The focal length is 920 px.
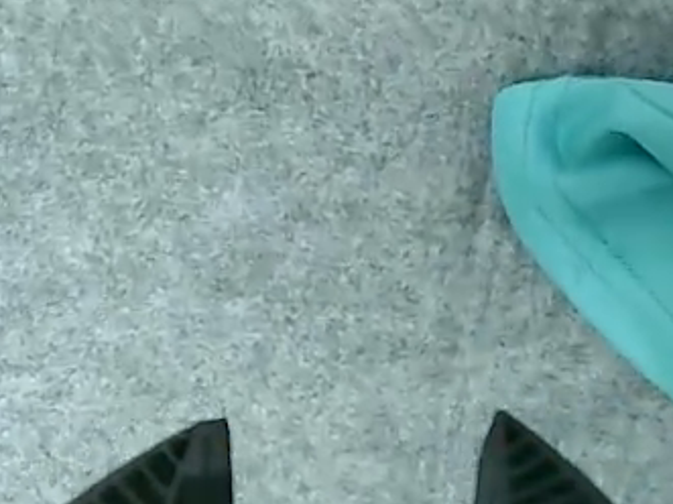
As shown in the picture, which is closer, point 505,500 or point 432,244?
point 505,500

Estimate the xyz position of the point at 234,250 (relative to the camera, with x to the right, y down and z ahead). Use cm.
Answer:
(-2.9, 0.0, 25.6)

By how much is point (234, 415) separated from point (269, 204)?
0.199 ft

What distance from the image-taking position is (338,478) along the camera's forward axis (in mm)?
254

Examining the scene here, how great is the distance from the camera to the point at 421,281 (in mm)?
250

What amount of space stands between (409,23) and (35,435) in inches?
6.25

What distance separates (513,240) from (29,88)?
0.468 feet

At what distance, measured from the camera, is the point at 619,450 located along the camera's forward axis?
0.802 feet

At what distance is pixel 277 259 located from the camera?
0.254 metres

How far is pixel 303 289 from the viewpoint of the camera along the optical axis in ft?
0.833

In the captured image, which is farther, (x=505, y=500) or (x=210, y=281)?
(x=210, y=281)

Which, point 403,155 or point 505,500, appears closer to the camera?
point 505,500

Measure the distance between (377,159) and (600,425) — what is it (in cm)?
9.2

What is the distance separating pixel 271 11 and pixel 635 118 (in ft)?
0.323

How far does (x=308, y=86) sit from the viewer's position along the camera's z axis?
251 millimetres

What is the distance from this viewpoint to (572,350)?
245 mm

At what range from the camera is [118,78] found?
0.846 ft

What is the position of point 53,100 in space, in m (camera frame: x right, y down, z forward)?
(-0.081, -0.043, 0.261)

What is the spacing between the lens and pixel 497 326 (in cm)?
24.7

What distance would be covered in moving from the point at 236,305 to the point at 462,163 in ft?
0.240

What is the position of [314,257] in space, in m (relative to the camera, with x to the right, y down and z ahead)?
(-0.006, 0.001, 0.253)
